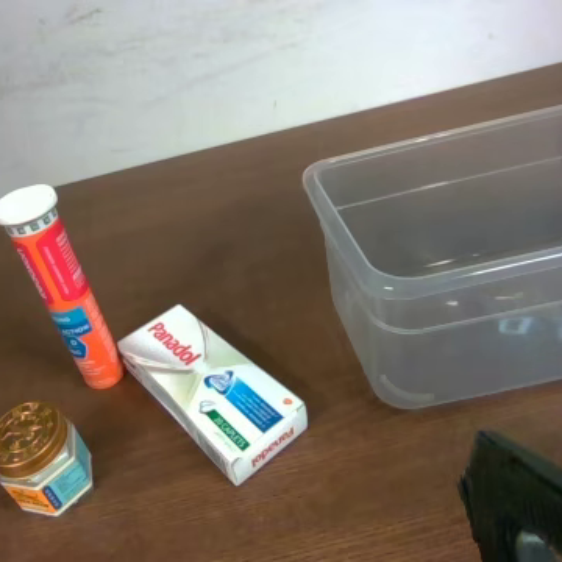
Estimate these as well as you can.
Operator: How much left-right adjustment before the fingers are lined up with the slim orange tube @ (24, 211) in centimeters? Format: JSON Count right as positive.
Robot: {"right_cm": -10.1}
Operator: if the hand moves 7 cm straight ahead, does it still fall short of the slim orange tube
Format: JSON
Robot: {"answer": true}
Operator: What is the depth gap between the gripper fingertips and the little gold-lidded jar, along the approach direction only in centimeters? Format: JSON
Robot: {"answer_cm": 11.1}
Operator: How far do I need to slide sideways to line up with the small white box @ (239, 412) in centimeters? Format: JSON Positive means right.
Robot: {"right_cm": 0.8}
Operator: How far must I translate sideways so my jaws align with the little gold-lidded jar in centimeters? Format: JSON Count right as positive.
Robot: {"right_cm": -8.9}
